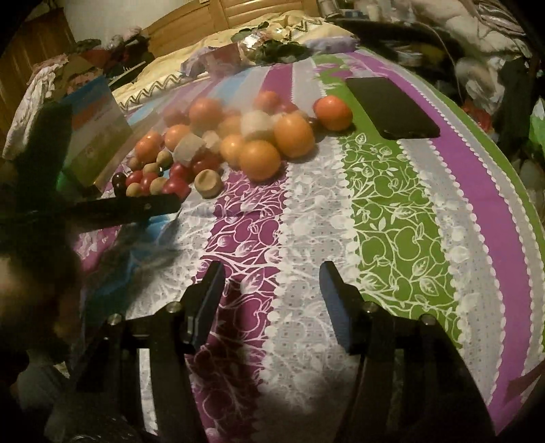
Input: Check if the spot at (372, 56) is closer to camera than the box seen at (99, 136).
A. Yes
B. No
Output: B. No
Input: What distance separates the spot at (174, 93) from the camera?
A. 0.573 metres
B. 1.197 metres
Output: A. 0.573 metres
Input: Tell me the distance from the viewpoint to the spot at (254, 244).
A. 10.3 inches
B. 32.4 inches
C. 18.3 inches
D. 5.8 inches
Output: D. 5.8 inches
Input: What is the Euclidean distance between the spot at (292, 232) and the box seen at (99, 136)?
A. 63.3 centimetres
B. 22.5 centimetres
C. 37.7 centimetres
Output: C. 37.7 centimetres
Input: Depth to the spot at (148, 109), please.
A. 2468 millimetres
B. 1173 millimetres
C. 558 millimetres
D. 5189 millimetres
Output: C. 558 millimetres
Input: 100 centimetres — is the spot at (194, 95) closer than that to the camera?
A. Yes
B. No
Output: A. Yes
